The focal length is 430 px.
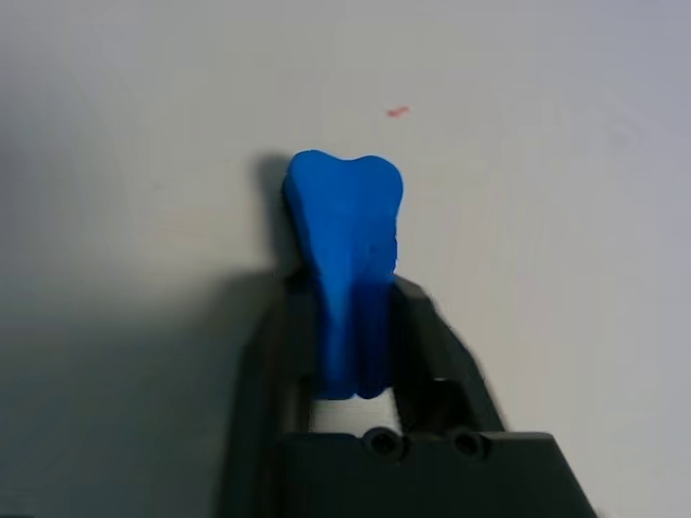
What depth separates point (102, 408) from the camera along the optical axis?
5.10 inches

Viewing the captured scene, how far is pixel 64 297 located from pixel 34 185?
0.125ft

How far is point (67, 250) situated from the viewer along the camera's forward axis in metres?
0.135

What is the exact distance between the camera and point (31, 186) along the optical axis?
0.136 meters

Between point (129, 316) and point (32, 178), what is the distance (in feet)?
0.179

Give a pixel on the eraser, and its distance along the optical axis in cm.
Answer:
[346, 215], 12.6 cm

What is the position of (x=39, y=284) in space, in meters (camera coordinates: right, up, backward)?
(-0.094, -0.008, -0.131)

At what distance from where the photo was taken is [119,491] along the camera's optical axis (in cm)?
12.6

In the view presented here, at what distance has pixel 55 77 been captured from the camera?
14.4 cm

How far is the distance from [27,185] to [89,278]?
36mm

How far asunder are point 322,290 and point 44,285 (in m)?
0.088

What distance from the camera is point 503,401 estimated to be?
0.529 ft

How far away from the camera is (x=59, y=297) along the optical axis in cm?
13.2

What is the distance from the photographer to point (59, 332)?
13.0 cm

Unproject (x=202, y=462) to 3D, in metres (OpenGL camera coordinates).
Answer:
(-0.044, -0.065, -0.134)
